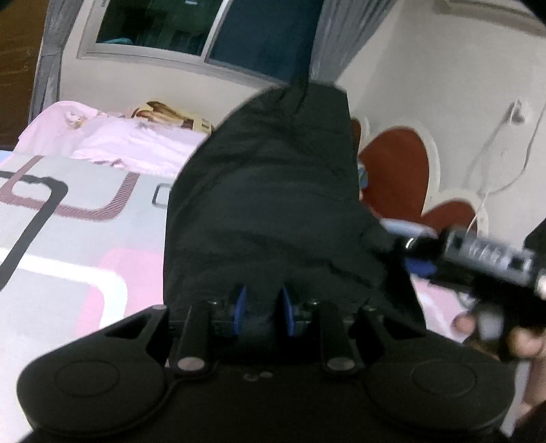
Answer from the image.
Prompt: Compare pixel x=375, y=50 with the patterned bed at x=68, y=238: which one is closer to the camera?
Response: the patterned bed at x=68, y=238

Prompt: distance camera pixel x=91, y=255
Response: about 26.1 cm

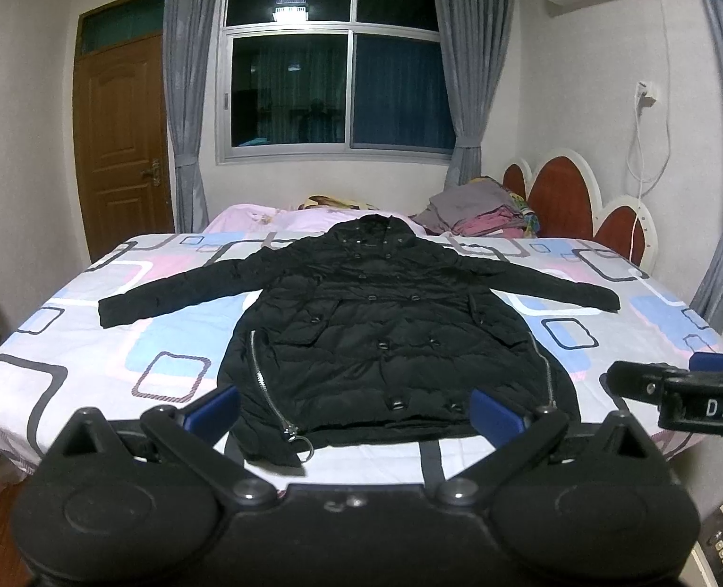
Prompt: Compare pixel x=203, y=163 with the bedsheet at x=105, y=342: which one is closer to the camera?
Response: the bedsheet at x=105, y=342

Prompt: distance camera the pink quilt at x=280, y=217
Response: about 144.4 cm

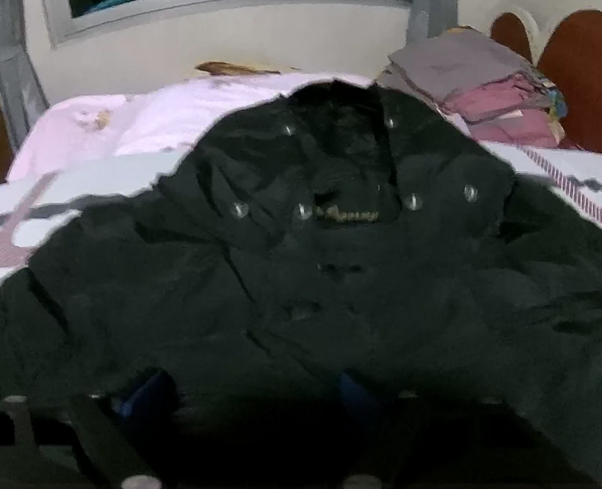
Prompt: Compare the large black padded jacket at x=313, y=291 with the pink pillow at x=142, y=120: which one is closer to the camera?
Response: the large black padded jacket

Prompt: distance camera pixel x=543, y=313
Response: about 16.4 cm

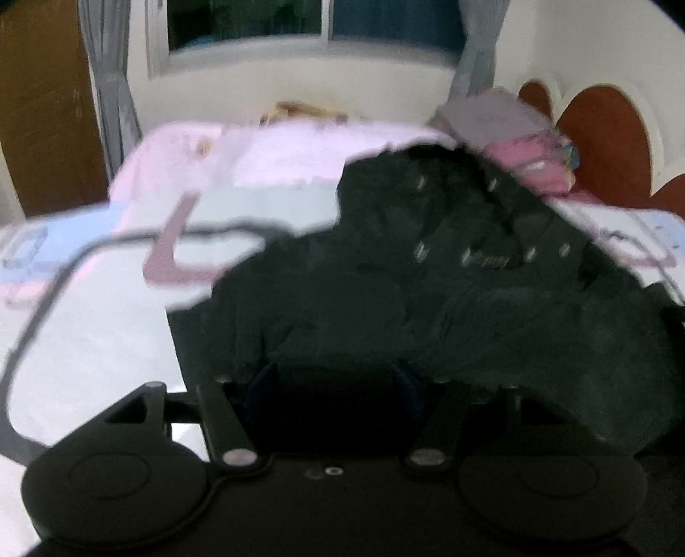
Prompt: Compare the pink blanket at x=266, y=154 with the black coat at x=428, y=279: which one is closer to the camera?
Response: the black coat

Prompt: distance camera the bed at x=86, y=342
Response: about 19.2 cm

